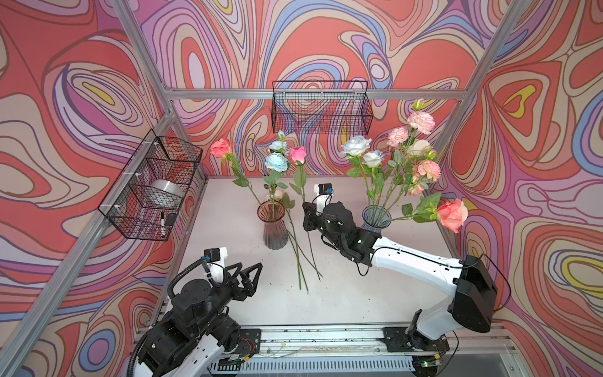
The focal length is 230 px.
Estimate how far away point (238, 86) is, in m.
0.920
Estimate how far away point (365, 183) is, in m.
0.771
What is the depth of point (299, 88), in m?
0.934
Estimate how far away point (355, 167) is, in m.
0.740
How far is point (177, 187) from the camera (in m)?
0.753
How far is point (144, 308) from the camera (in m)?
0.791
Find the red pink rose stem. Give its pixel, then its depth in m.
(220, 148), 0.735 m
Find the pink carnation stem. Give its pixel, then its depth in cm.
(402, 138), 69.9 cm
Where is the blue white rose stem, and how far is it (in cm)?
(372, 160), 74.4 cm
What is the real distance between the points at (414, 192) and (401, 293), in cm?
38.8
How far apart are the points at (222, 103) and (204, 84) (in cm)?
9.4
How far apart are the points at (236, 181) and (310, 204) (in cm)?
27.3
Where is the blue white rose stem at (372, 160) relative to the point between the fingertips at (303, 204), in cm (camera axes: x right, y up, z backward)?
22.0, 14.1, 2.3
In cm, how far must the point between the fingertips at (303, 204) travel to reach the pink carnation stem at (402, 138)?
36.8
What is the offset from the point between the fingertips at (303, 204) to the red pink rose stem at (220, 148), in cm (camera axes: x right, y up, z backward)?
-26.5, 17.8, 3.2
